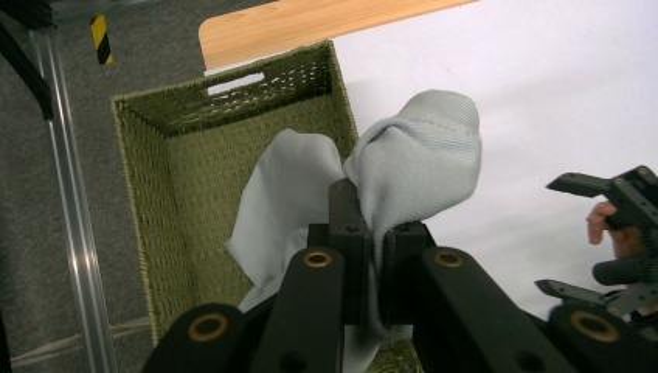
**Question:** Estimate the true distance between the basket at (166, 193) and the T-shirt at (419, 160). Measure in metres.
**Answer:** Straight line: 0.425 m.

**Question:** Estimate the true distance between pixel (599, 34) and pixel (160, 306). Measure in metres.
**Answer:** Straight line: 0.698 m.

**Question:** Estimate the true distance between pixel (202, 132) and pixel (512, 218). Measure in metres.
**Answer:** Straight line: 0.452 m.

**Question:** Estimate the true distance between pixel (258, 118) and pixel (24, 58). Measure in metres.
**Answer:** Straight line: 1.063 m.

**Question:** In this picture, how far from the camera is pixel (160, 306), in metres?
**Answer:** Somewhere near 0.351 m.

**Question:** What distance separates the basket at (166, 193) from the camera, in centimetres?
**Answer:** It's about 44.1 cm away.

